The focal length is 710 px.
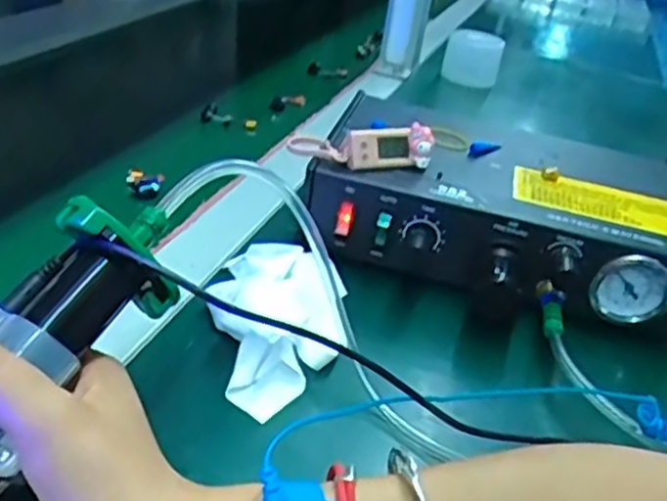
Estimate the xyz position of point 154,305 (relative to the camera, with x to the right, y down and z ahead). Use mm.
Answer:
(-67, 21, 265)

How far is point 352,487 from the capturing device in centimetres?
23.9

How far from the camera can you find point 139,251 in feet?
0.827

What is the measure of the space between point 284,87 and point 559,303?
53.5 cm

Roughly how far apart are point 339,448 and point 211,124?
409 millimetres

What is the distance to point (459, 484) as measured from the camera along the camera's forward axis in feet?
0.828

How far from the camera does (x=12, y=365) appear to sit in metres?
0.216

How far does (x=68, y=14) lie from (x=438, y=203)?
1.438m

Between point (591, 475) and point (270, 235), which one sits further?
point (270, 235)

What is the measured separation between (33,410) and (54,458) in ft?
0.051

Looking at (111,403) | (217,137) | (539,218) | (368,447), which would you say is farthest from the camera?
(217,137)

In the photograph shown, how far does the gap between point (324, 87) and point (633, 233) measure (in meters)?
0.473

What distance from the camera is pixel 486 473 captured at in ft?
0.825

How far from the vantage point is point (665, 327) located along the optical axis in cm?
41.5

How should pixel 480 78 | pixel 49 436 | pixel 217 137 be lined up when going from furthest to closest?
1. pixel 480 78
2. pixel 217 137
3. pixel 49 436

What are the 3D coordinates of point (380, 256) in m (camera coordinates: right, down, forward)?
(0.029, 0.004, 0.433)

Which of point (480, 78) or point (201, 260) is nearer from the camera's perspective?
point (201, 260)

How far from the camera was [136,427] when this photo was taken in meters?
0.239

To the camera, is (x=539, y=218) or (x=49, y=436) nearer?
(x=49, y=436)

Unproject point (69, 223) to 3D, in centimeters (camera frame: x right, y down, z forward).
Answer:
(-9.1, -0.9, 24.6)

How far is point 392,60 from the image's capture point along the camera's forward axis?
2.697ft

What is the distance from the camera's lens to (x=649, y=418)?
32.2 cm

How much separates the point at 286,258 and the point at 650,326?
0.215m
